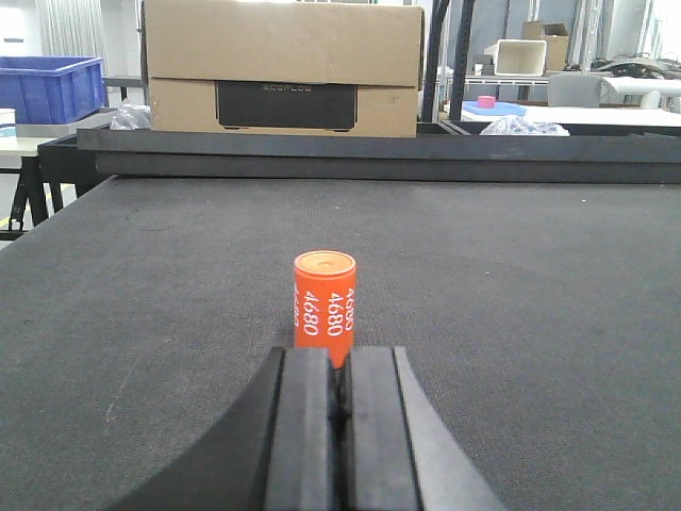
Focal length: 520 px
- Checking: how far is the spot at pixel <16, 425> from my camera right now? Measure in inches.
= 12.9
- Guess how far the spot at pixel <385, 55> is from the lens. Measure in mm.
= 888
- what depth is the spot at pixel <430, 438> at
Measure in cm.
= 8.2
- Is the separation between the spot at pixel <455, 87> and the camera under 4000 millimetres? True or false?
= True
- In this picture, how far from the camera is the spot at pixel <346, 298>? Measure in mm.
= 378
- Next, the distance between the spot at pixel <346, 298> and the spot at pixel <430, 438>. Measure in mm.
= 297
